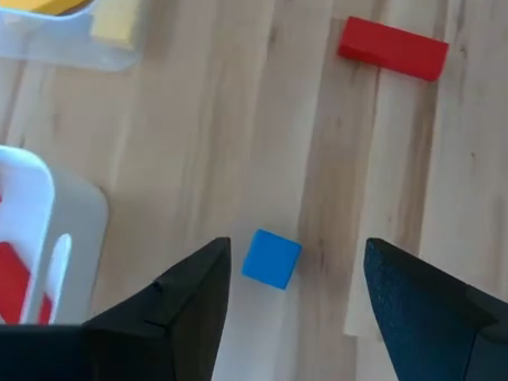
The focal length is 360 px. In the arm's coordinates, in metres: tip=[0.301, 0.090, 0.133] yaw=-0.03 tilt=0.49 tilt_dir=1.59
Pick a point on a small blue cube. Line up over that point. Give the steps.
Small blue cube: pixel (270, 263)
Where the gripper would land: (293, 250)
Error right in the image ≈ -0.014 m
Error up in the image ≈ -0.007 m
Image right, in the arm's axes = (cos(yaw), sin(yaw)) = (cos(-0.03), sin(-0.03)) = (1.000, -0.030)
Image up, in the arm's axes = (-sin(yaw), cos(yaw)) = (0.030, 1.000)
Move = error right × image right + error up × image up = -0.014 × (1.000, -0.030) + (-0.007) × (0.030, 1.000) = (-0.014, -0.007) m
New position = tip + move = (0.301, 0.090) + (-0.014, -0.007) = (0.287, 0.083) m
Distance to move = √((-0.014)² + (-0.007)²) = 0.016 m
Lined up before moving (within 0.02 m)? 0.016 < 0.02, so yes
